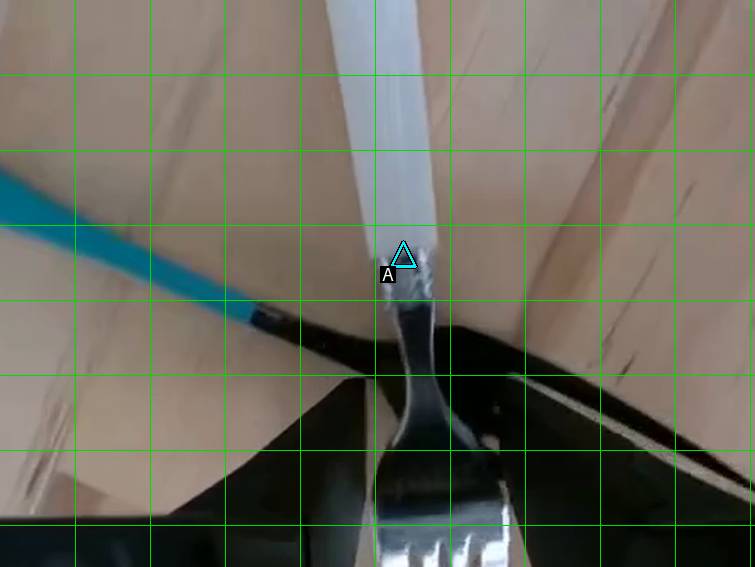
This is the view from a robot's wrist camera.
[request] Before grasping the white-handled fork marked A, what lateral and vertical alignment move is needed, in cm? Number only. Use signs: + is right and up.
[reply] [-0.7, 2.9]
